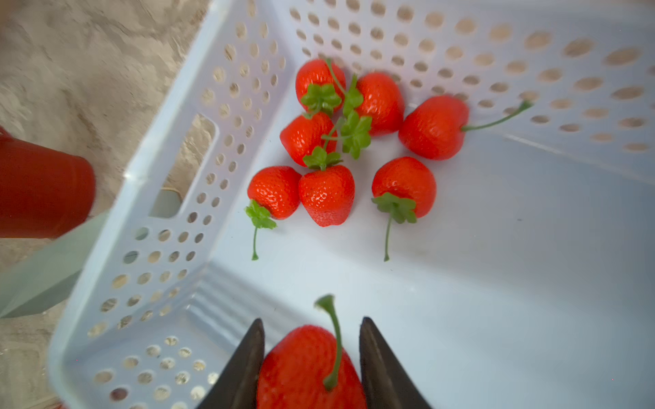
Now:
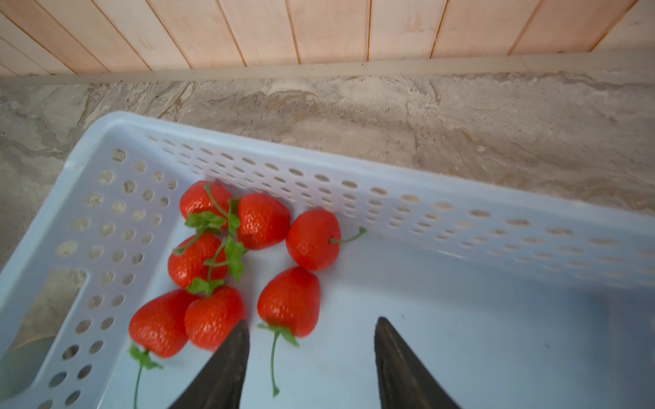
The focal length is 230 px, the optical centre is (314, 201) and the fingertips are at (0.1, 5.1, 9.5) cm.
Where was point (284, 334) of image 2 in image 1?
[401, 210]
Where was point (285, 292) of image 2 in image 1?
[408, 170]
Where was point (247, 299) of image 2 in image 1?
[357, 182]
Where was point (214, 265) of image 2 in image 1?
[332, 139]
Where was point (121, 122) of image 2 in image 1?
out of view
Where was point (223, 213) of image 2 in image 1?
[342, 91]
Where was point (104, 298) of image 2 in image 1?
[225, 159]
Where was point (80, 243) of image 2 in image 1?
[216, 95]
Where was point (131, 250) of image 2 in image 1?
[246, 120]
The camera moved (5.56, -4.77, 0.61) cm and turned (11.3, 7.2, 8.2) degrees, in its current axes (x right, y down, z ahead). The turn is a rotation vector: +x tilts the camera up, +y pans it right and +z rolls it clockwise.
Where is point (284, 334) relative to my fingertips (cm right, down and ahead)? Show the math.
In image 1: (401, 210)
Lens distortion: small
Corrected for the turn = (401, 210) rotated by (-11.3, -7.2, -8.2) degrees = (374, 245)
Disparity in x = 374 - 284 = 90 px
Pixels from centre = 374 - 314 = 60 px
Depth = (focal length * move right - pixels from centre * move ahead) / disparity = (230 * 5.56 - 60 * 0.61) / 90 = (1278.8 - 36.6) / 90 = 1242.2 / 90 = 13.8 cm
Right of the camera ~ -1.8 cm
Down from the camera ~ 7.5 cm
From the fingertips = (right, down, depth) - fingertips = (-1.8, 7.5, 13.8) - (0.1, 5.1, 9.5) = (-1.9, 2.4, 4.3) cm
Between the fingers? no
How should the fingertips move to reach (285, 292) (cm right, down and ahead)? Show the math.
In image 1: (408, 170)
Lens distortion: small
Corrected for the turn = (408, 170) rotated by (-11.3, -7.2, -8.2) degrees = (373, 205)
Disparity in x = 373 - 285 = 88 px
Pixels from centre = 373 - 314 = 59 px
Depth = (focal length * move right - pixels from centre * move ahead) / disparity = (230 * 5.56 - 59 * 0.61) / 88 = (1278.8 - 35.99) / 88 = 1242.81 / 88 = 14.1 cm
Right of the camera ~ -1.8 cm
Down from the camera ~ 5.2 cm
From the fingertips = (right, down, depth) - fingertips = (-1.8, 5.2, 14.1) - (0.1, 5.1, 9.5) = (-1.9, 0.1, 4.6) cm
Between the fingers? no
